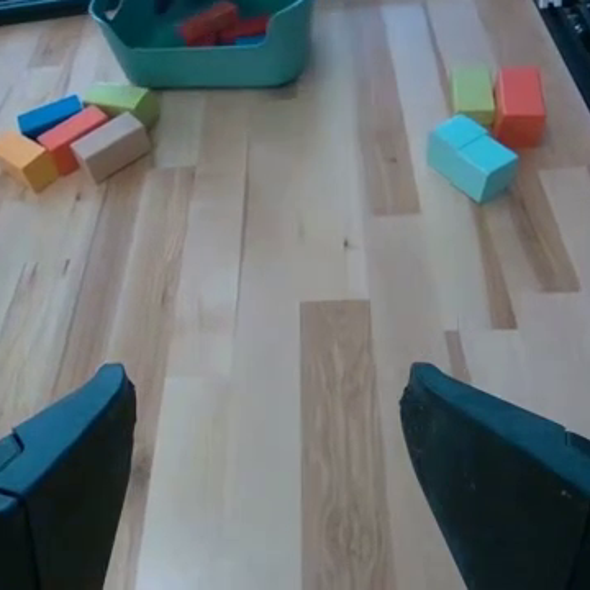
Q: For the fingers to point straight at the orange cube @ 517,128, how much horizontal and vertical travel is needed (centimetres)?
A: Correction is 21.8cm to the right and 4.0cm up.
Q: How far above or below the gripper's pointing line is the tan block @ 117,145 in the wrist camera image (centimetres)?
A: 2.4cm up.
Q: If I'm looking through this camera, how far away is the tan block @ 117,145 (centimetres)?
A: Roughly 46.0cm from the viewpoint.
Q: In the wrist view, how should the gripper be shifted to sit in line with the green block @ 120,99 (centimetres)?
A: Jog 10.2cm to the left and 6.2cm up.
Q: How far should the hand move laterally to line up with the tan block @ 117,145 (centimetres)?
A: Looks like 9.9cm to the left.
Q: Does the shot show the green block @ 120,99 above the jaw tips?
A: Yes.
